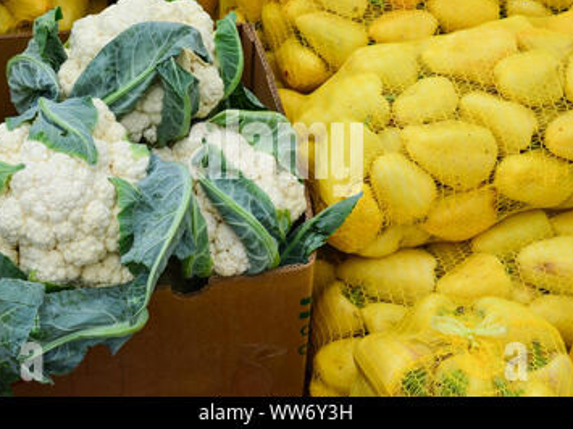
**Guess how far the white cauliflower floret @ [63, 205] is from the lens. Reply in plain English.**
Approximately 1.087 m.

